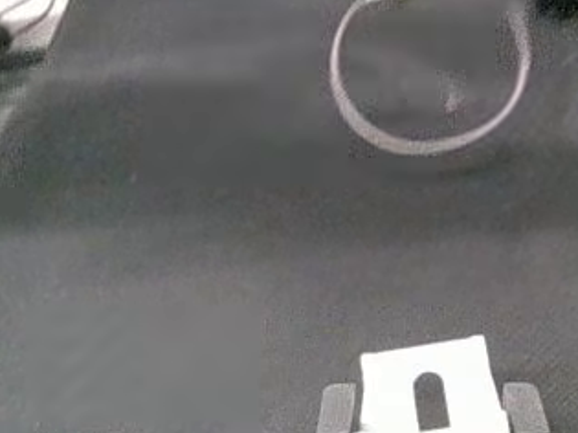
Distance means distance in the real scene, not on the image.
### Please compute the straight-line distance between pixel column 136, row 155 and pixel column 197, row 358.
about 12.9 cm

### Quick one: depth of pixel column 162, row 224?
about 33.9 cm

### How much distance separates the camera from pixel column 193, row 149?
about 36.9 cm

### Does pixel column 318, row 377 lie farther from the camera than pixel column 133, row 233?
no

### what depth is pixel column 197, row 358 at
about 28.9 cm

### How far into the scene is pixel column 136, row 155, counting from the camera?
about 37.5 cm

